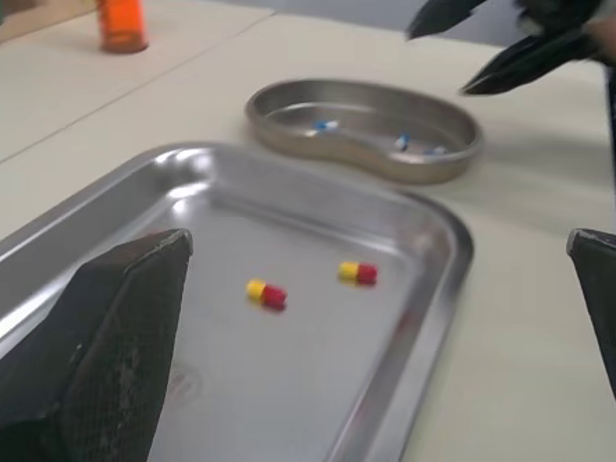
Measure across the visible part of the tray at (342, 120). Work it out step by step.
Actual size ~ 17.4 cm
Edges: (252, 98), (477, 155)
Size in the image = sqrt((477 - 252)**2 + (155 - 98)**2) = 232 px
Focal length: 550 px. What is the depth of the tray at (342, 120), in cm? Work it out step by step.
Depth = focal length * actual size / size in the image = 550 * 17.4 / 232 = 41.2 cm
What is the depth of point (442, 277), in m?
0.255
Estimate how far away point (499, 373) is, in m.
0.242
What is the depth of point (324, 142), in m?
0.374
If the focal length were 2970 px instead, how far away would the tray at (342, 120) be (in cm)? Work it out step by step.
Depth = focal length * actual size / size in the image = 2970 * 17.4 / 232 = 222.7 cm
